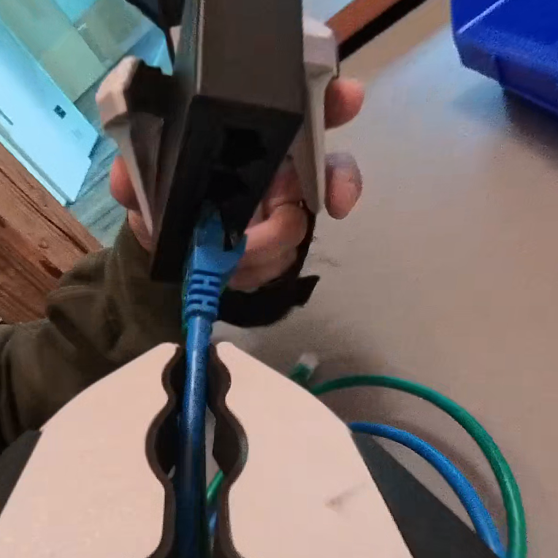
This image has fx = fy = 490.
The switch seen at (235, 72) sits 118 mm from the camera.
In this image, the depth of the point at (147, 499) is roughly 72 mm.
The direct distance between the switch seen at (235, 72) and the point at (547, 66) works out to 284 mm.
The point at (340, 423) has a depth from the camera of 97 mm.
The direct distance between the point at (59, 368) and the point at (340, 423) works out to 346 mm.
